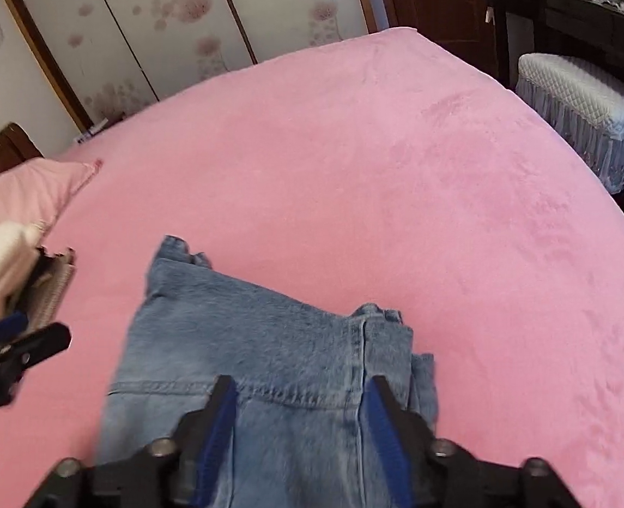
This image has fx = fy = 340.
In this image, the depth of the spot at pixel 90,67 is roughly 163 centimeters.
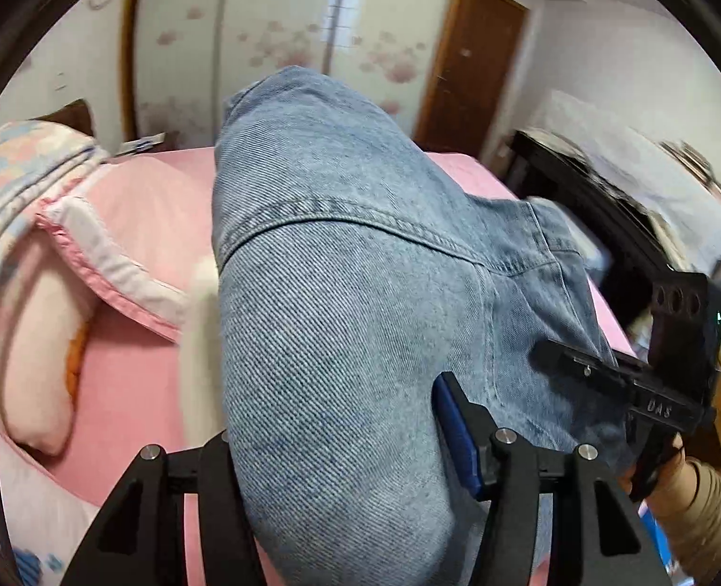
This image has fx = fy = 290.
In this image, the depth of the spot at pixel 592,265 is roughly 121 centimeters.
